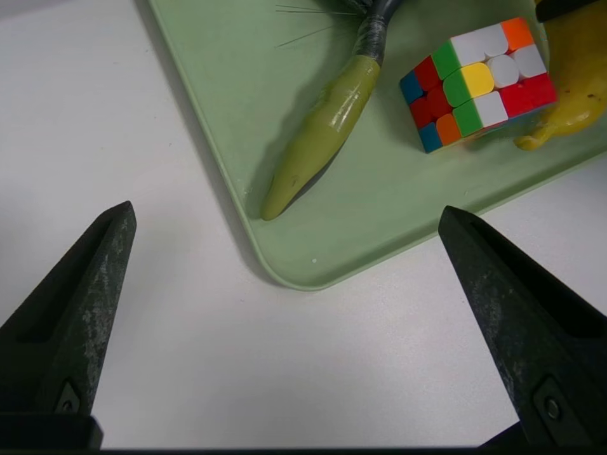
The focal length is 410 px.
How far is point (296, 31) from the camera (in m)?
0.272
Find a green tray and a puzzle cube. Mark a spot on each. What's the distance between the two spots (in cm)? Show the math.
Green tray: pixel (366, 214), depth ≈ 26.8 cm
Puzzle cube: pixel (479, 83), depth ≈ 22.7 cm
Offset in the image plane ≈ 8.9 cm
Depth offset = 26.8 - 22.7 = 4.1 cm
Total distance = √(offset in the image plane² + depth offset²) = √(8.9² + 4.1²) = 9.8 cm
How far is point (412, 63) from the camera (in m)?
0.286
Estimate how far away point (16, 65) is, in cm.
24.1
